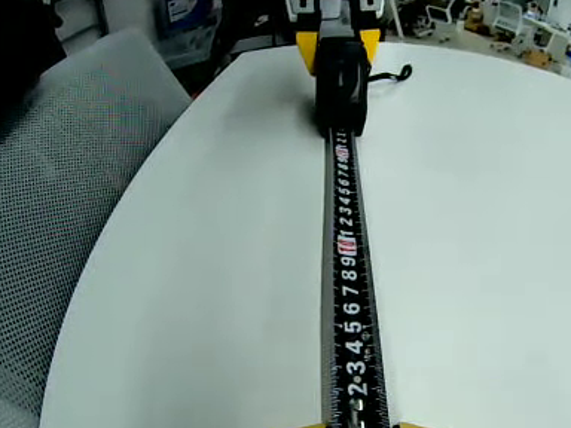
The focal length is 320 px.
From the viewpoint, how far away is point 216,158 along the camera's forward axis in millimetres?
283

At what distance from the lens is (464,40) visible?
3187mm

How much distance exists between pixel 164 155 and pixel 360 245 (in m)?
0.235

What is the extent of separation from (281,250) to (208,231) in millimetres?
57

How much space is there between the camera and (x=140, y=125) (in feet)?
1.168

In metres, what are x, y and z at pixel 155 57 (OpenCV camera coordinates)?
(-0.193, -0.223, 0.379)

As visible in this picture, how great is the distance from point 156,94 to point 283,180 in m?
0.267

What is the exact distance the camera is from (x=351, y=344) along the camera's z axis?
13.0cm

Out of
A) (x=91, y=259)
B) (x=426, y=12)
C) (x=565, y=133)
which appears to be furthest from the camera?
(x=426, y=12)

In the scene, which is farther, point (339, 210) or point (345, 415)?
point (339, 210)

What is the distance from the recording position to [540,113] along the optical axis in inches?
12.17

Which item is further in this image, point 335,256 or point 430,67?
point 430,67

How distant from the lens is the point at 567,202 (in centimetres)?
18.5

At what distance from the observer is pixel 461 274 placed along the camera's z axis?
155mm

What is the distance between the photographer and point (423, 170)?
0.228 metres

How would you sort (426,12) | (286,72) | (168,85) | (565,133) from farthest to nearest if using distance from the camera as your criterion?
(426,12)
(286,72)
(168,85)
(565,133)

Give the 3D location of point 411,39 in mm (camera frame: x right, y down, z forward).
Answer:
(1323, -2171, 3156)

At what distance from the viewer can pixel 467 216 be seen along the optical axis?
187 millimetres

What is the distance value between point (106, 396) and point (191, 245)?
11.0 centimetres

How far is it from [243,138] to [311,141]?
6.9 centimetres

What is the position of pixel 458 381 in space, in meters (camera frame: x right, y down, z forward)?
(0.078, 0.077, 0.114)

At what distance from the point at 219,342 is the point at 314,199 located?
0.375ft
